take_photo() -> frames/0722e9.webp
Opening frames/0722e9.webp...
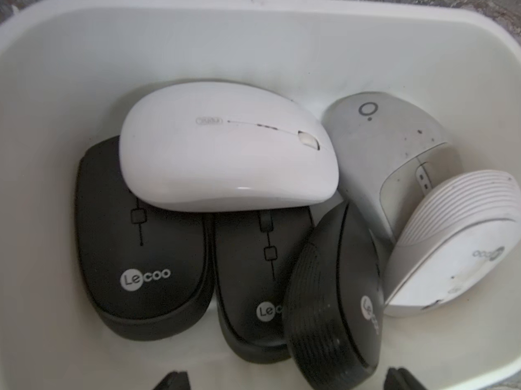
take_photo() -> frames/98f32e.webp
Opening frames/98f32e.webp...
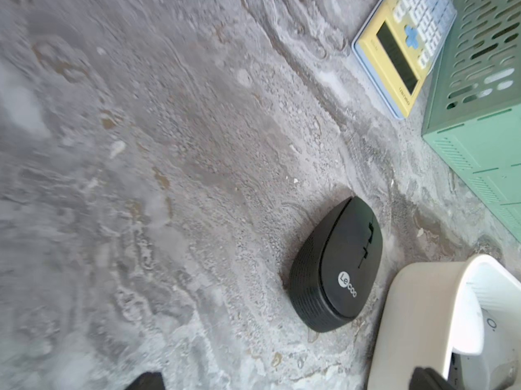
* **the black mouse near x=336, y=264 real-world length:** 9.3 centimeters
